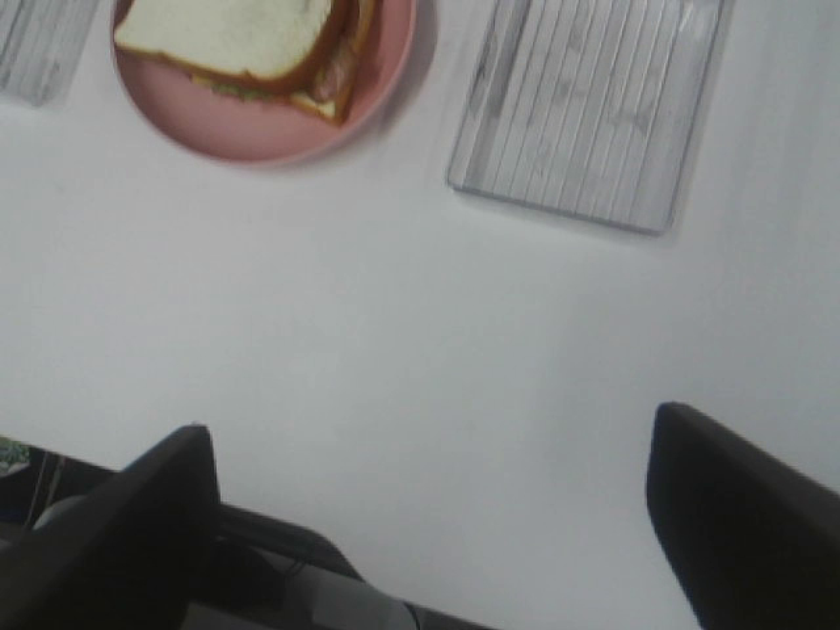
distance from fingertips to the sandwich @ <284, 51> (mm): 340
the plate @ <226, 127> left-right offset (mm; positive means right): -125
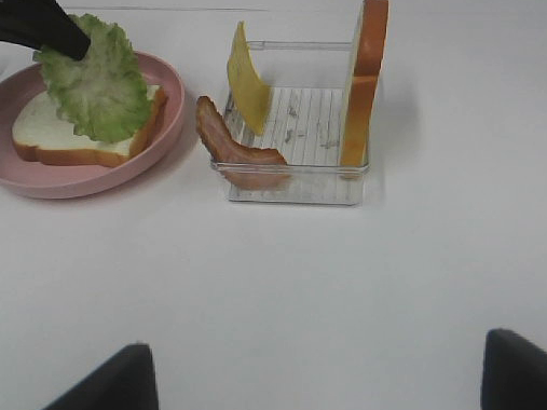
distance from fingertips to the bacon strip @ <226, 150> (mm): 351
